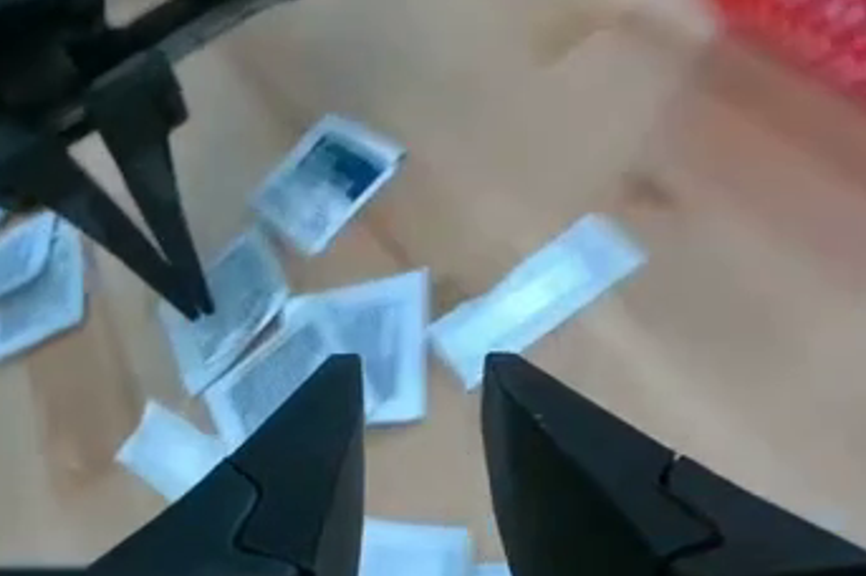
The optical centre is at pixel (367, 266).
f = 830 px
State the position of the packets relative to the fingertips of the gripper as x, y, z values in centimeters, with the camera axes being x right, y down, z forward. (-0.2, 0.7, 13.8)
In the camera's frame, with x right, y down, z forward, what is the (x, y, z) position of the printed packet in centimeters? (-4.3, 2.7, 27.8)
